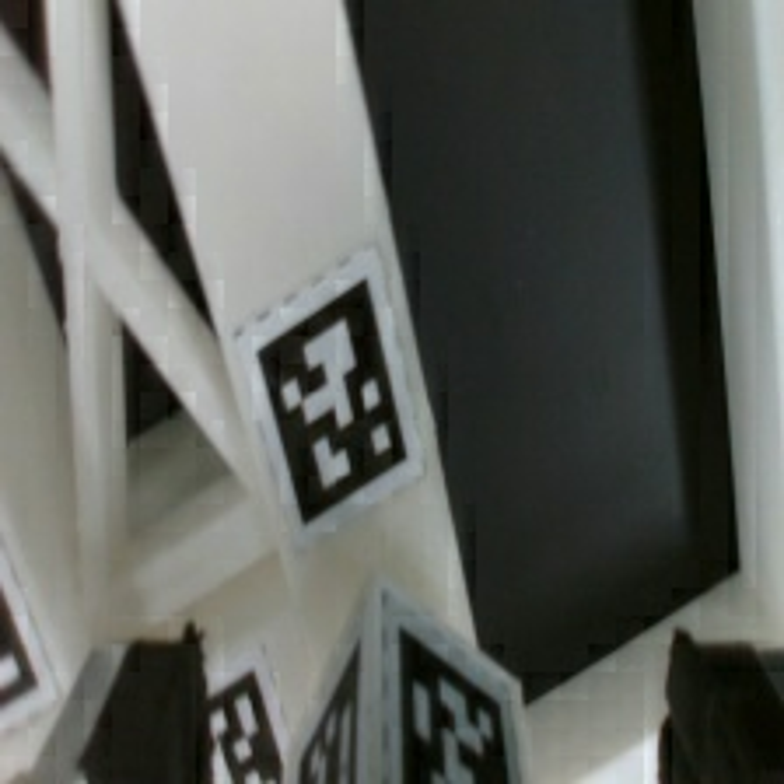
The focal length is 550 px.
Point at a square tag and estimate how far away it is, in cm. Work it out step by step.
Pixel: (334, 407)
Endpoints: (252, 410), (403, 377)
Apparent size = √((403 - 252)² + (410 - 377)²) = 155 px
Physical size ≈ 2.6 cm
Distance = focal length · physical size / apparent size = 550 · 2.6 / 155 = 9.2 cm
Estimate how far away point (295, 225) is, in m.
0.09
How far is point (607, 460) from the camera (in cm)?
21.7
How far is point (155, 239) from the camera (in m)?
0.18
